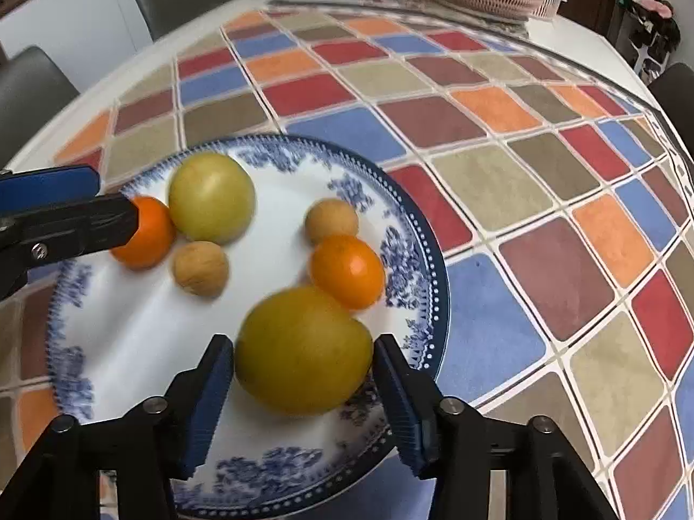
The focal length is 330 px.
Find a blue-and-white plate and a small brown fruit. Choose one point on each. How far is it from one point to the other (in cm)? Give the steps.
Blue-and-white plate: pixel (244, 480), depth ≈ 10.6 cm
Small brown fruit: pixel (201, 269), depth ≈ 14.5 cm
Offset in the image plane ≈ 8.4 cm
Depth offset = 14.5 − 10.6 = 3.9 cm
Distance = √(offset in the image plane² + depth offset²) = √(8.4² + 3.9²) = 9.3 cm
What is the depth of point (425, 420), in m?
0.07
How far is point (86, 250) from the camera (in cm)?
8.9
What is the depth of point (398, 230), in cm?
16.0
